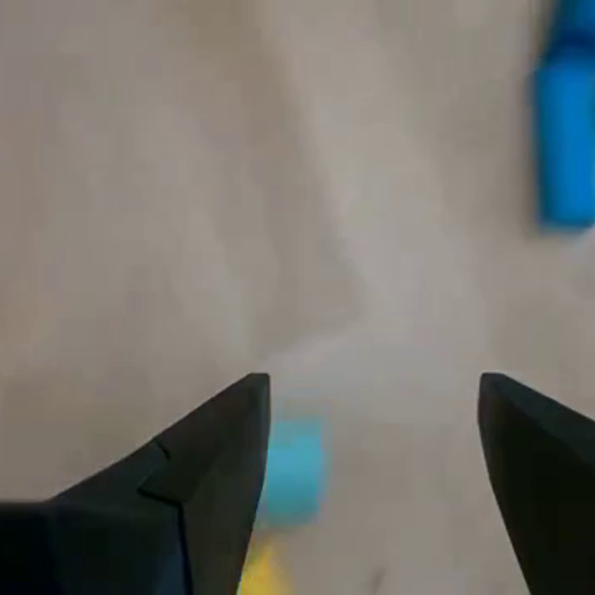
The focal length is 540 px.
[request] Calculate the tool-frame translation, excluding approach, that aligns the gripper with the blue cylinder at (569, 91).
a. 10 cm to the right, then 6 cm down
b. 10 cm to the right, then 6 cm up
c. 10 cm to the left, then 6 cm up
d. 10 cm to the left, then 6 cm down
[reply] b
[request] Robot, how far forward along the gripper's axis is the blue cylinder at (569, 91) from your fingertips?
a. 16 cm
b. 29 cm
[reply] a
